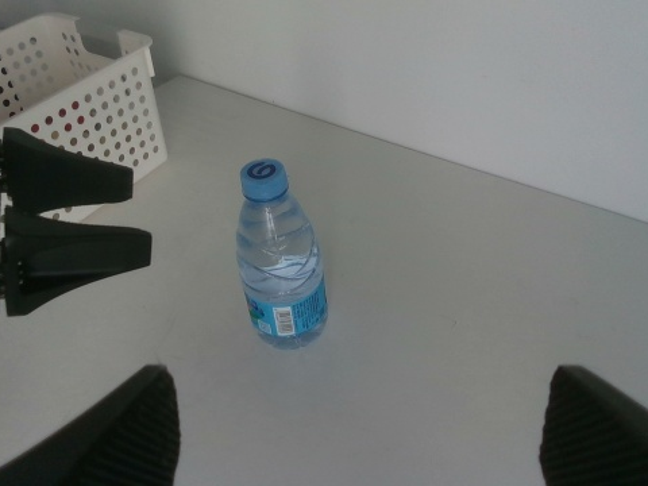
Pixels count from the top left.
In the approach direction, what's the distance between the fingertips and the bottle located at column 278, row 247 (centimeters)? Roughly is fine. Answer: 30
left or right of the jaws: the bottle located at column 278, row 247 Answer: left
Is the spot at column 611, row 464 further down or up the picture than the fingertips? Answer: down
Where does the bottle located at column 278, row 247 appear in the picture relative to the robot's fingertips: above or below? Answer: above
